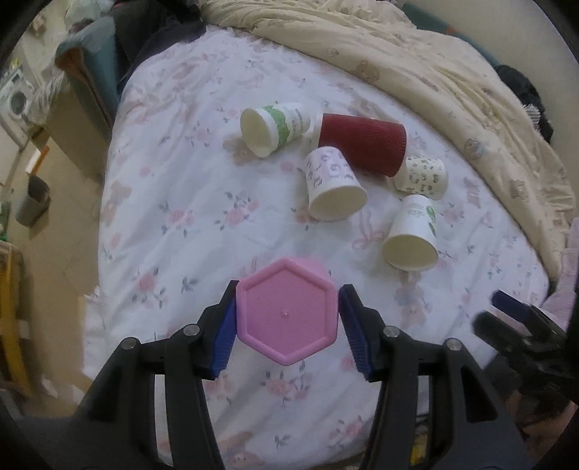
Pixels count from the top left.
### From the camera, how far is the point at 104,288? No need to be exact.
0.19 m

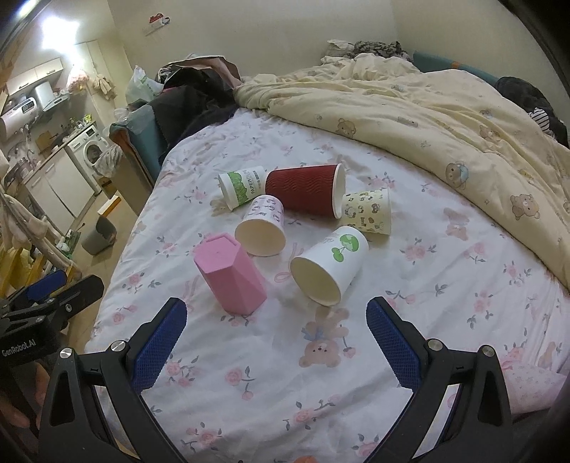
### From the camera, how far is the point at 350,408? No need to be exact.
0.15 m

